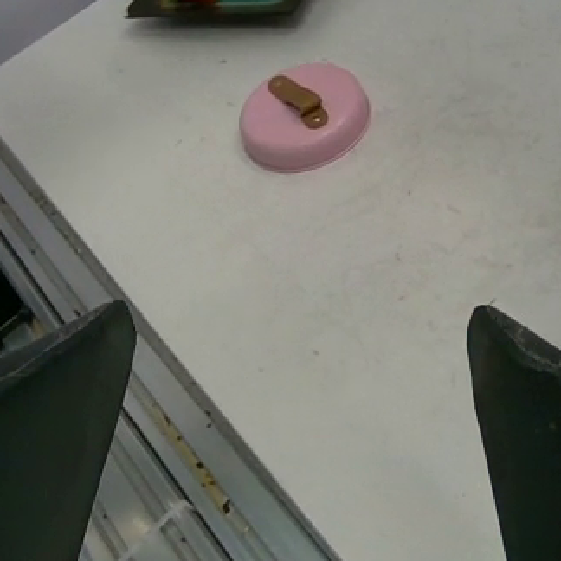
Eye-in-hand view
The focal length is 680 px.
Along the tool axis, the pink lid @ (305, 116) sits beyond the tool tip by 0.335m.
